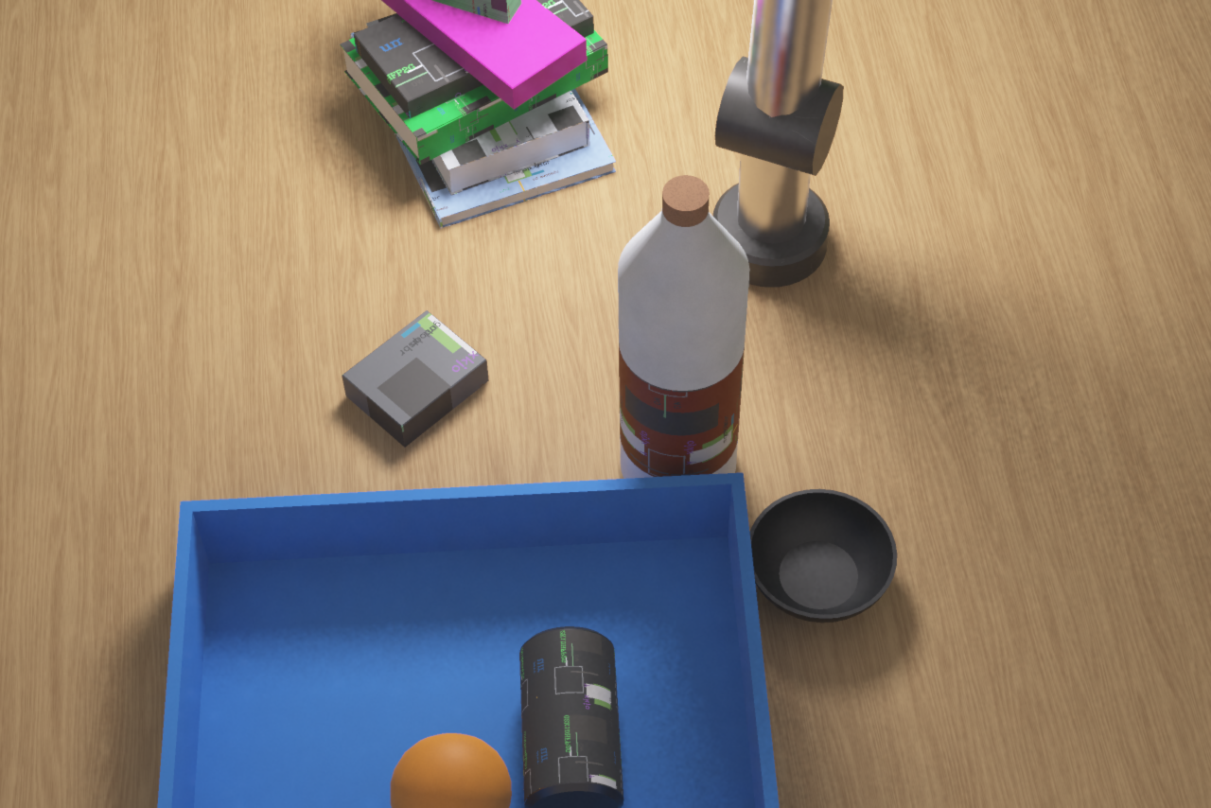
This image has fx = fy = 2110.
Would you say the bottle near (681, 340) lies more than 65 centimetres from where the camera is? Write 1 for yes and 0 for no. 1
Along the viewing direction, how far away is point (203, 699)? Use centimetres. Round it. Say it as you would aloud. One hundred forty-eight centimetres
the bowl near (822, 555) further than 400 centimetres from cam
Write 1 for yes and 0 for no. 0
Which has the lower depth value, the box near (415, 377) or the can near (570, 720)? The can
